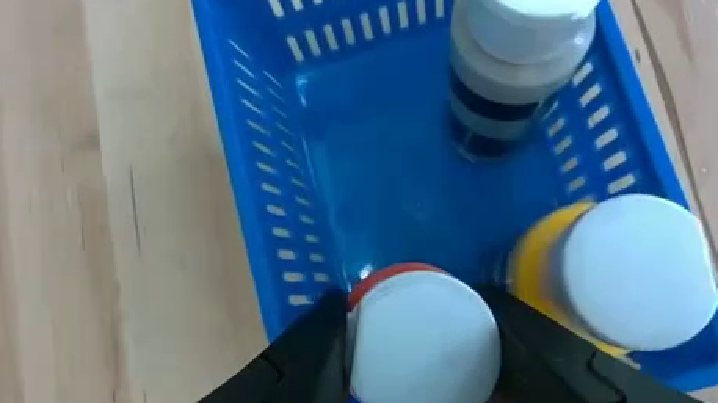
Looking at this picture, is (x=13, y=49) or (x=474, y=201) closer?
(x=474, y=201)

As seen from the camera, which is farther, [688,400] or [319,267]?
[319,267]

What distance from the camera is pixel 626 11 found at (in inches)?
7.77

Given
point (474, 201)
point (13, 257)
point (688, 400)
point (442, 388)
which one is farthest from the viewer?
point (13, 257)

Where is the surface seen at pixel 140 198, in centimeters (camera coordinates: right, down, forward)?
(-8.9, -0.1, 21.0)

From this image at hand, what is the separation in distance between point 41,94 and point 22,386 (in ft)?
0.400

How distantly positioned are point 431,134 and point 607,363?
13.5 cm

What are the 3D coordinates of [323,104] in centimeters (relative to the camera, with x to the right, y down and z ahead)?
(-1.4, -3.8, 20.4)

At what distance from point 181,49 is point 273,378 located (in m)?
0.188

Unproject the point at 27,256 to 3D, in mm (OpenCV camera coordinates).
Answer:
(-136, 23, 212)

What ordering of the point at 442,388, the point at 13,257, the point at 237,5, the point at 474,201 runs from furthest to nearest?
the point at 13,257
the point at 474,201
the point at 237,5
the point at 442,388

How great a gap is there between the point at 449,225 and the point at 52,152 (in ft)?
0.552

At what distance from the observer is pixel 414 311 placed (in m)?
0.085

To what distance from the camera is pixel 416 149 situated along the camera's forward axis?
19.6 cm

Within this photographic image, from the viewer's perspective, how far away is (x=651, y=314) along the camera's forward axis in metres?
0.083

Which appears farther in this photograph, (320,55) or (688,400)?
(320,55)

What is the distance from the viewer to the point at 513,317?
8.9 centimetres

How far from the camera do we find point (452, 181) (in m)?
0.192

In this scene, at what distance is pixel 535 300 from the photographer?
106 mm

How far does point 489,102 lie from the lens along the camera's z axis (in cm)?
13.0

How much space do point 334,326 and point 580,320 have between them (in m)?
0.042

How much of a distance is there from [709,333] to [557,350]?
71mm

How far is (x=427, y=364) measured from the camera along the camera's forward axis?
0.275 ft
